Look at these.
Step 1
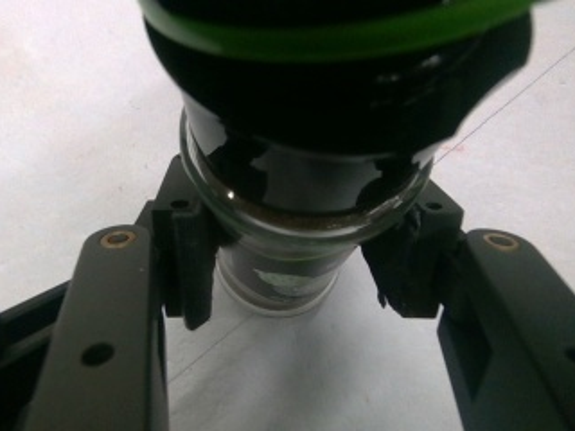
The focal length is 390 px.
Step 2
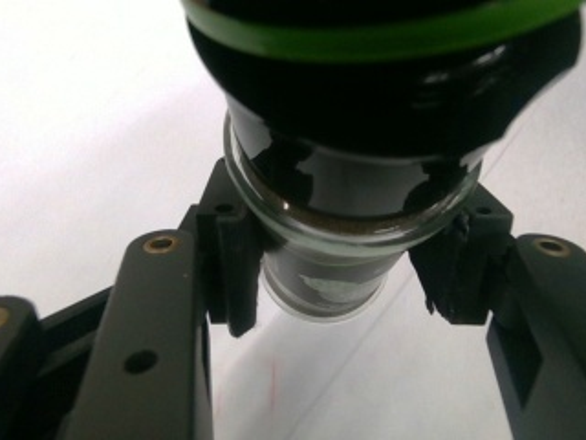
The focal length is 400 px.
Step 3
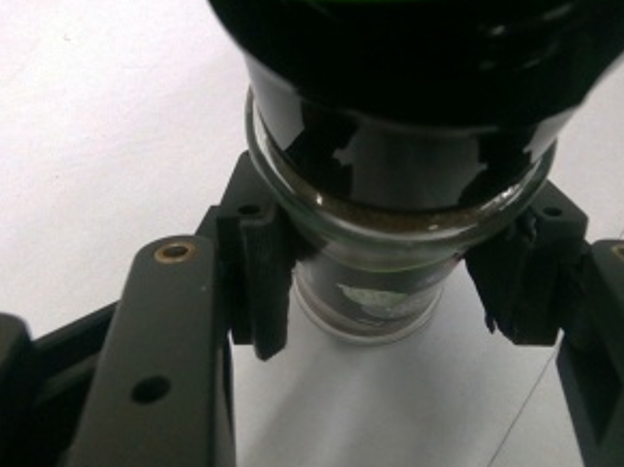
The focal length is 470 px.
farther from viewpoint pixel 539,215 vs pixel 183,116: Pixel 183,116.
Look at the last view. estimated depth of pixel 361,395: 12 centimetres.
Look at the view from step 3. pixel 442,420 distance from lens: 12 centimetres.
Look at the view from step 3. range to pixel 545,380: 12 centimetres.
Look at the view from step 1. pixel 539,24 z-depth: 19 centimetres.
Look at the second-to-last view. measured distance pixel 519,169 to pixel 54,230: 26 centimetres.
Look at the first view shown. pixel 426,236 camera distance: 7 centimetres.
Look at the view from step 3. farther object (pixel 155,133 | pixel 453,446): Pixel 155,133.
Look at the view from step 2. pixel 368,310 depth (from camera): 19 centimetres.
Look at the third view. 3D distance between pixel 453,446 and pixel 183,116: 13 centimetres.
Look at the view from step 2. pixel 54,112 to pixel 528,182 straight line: 28 centimetres.
